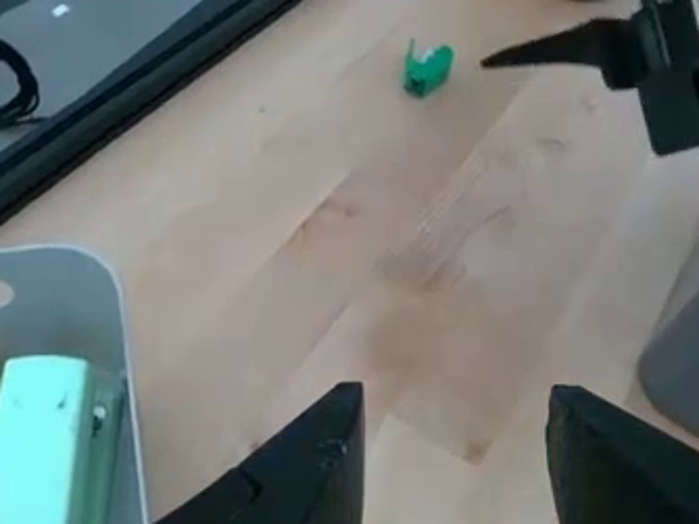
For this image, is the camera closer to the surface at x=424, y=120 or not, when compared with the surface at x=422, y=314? no
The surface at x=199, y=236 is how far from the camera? approx. 13.8 inches
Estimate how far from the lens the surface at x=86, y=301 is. approx. 10.1 inches
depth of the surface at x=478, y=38 approx. 18.7 inches
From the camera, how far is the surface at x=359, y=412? approx. 3.7 inches
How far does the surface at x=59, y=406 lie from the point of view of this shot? approx. 9.2 inches
